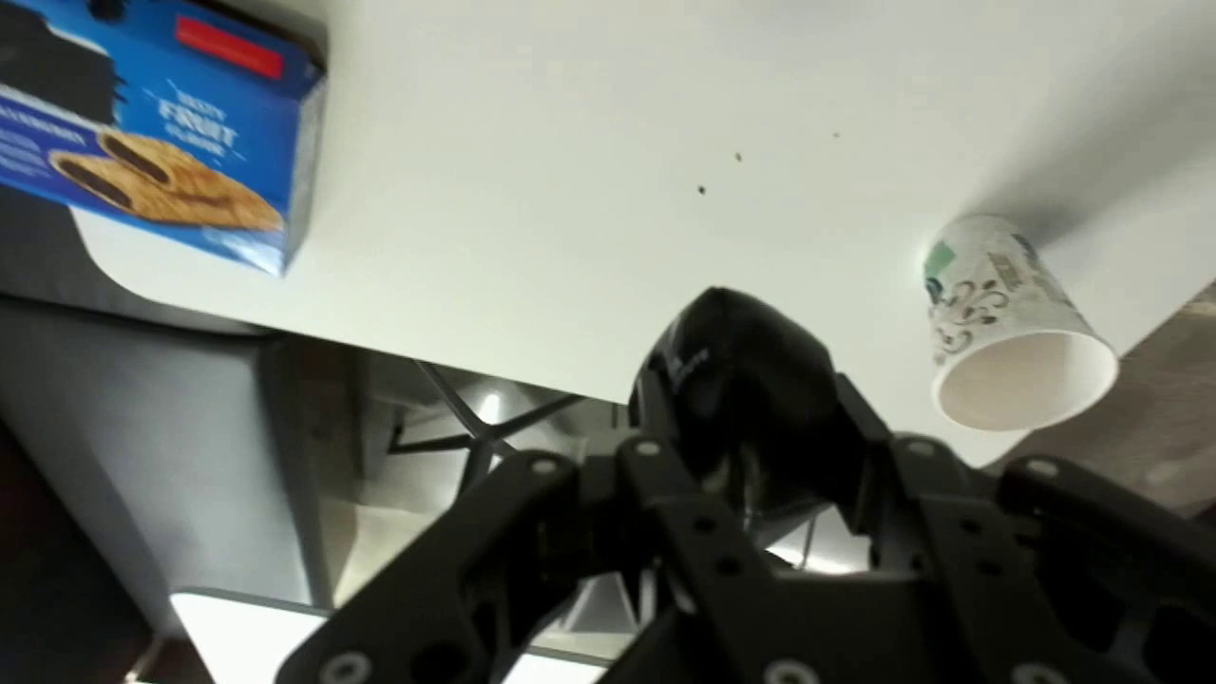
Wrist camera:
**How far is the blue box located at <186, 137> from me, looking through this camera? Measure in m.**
0.374

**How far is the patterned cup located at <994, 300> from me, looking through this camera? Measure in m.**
0.377

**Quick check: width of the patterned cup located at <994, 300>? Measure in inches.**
4.8

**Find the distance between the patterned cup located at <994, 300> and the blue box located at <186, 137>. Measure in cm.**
44.3

